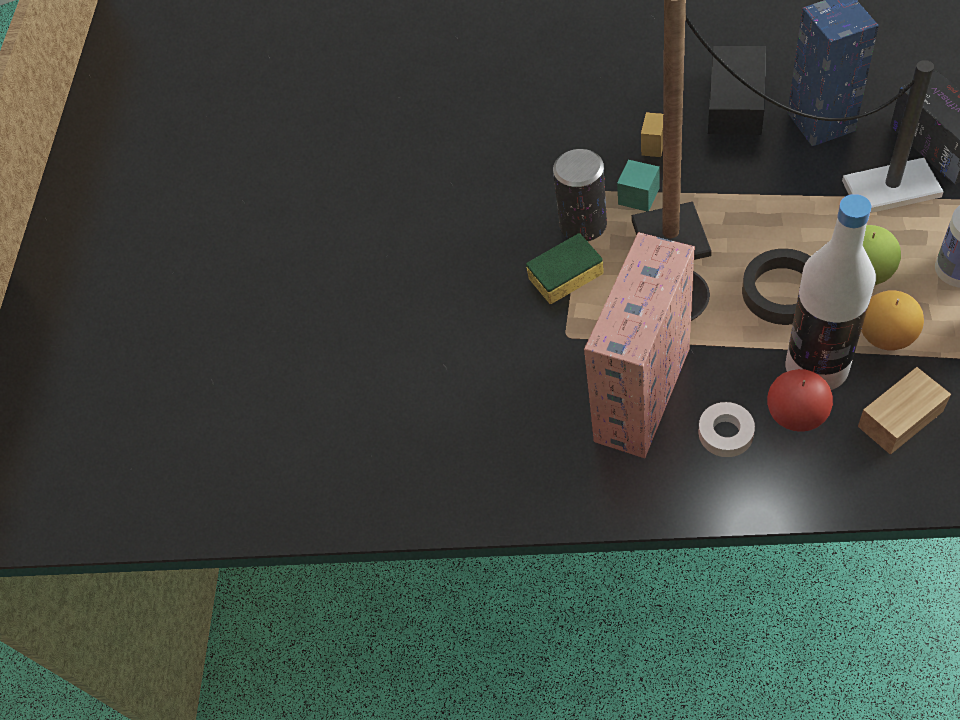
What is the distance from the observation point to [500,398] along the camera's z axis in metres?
1.342

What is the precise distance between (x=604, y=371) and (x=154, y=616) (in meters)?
1.222

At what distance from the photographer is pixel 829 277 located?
1118 mm

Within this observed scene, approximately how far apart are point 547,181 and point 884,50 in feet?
1.798

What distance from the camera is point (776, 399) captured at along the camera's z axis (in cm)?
122.6

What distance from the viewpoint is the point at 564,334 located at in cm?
138.1

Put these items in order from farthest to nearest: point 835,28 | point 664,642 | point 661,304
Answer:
point 664,642
point 835,28
point 661,304

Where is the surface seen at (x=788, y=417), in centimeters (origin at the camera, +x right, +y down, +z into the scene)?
(35.7, 6.7, 121.9)

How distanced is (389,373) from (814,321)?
21.25 inches

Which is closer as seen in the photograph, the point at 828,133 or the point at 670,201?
the point at 670,201

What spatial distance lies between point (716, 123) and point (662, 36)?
229mm

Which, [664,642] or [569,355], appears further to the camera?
[664,642]

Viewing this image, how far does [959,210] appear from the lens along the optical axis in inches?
50.03

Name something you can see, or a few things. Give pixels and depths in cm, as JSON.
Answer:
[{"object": "can", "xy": [580, 193], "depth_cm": 136.9}]

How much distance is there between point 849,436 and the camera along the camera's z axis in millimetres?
1247

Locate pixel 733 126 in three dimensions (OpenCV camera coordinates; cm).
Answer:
(36.4, -33.5, 151.2)

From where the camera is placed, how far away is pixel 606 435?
4.133 ft

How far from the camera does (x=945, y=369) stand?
4.187 feet
